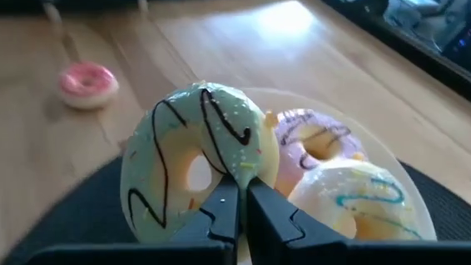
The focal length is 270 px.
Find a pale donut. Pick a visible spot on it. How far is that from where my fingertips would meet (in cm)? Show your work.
Where the fingertips would meet: at (244, 185), depth ≈ 10.9 cm
Pale donut: at (206, 122), depth ≈ 11.4 cm
Forward = object depth - fingertip depth = 11.4 - 10.9 = 0.5 cm
Right of the fingertips ≈ -1.5 cm
Down from the fingertips ≈ -2.6 cm
Straight-line distance = sqrt(forward^2 + right^2 + down^2) = sqrt(0.5^2 + (-1.5)^2 + (-2.6)^2) = 3.0 cm
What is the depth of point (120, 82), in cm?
26.4
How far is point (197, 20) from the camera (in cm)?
36.5
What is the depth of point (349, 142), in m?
0.21
